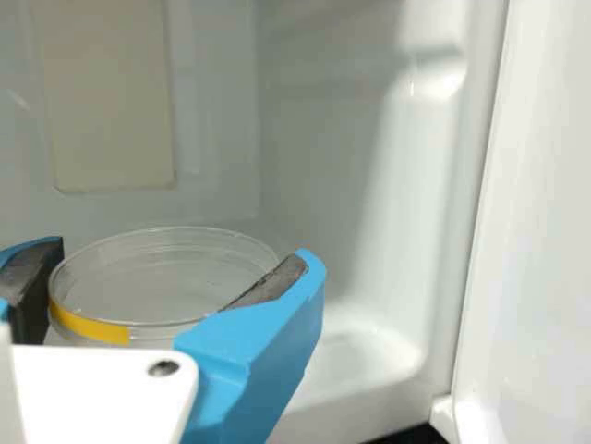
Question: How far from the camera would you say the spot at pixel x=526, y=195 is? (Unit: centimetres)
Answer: Its depth is about 15.8 centimetres.

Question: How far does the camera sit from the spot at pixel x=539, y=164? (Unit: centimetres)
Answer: Somewhere near 15.2 centimetres.

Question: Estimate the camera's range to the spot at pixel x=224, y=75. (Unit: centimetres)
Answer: Its depth is about 38.0 centimetres.

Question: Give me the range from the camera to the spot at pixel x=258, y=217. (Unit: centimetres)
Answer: The spot at pixel x=258, y=217 sits about 42.6 centimetres away.

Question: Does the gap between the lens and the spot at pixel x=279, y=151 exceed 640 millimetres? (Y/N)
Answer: N

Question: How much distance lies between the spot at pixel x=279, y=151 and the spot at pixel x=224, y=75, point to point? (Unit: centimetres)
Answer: Roughly 8.9 centimetres in a straight line.

